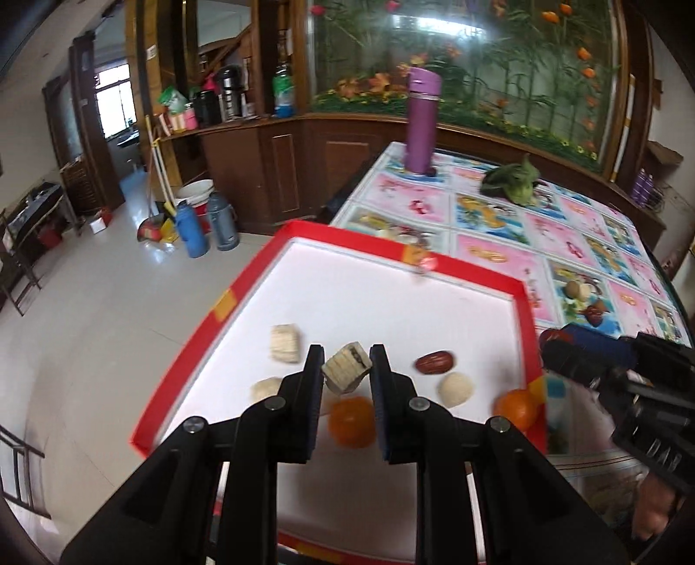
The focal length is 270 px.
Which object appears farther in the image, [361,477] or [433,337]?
[433,337]

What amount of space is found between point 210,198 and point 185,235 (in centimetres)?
27.0

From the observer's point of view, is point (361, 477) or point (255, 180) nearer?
point (361, 477)

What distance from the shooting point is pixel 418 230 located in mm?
344

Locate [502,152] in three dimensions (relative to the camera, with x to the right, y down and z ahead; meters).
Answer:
(0.776, -0.661, 1.027)

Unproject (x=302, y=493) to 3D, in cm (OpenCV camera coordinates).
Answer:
(-2.6, 12.7, 12.6)

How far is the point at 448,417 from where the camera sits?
7.0 cm

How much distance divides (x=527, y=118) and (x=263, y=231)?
1.699m

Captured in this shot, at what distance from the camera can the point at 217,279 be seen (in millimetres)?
1365

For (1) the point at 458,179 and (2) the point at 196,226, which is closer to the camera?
(1) the point at 458,179

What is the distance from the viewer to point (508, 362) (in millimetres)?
197

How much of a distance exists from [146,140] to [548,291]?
7.377 ft

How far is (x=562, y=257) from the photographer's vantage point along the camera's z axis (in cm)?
31.1

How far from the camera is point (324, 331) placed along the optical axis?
0.700 ft

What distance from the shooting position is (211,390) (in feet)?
0.560

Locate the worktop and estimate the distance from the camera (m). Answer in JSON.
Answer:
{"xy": [565, 226], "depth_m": 0.384}

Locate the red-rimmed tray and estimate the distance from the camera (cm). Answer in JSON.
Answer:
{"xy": [243, 287], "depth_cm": 22.3}

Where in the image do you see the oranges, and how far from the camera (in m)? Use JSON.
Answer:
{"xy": [352, 422], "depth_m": 0.137}

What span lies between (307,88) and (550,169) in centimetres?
134.0

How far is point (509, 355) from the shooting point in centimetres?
20.1
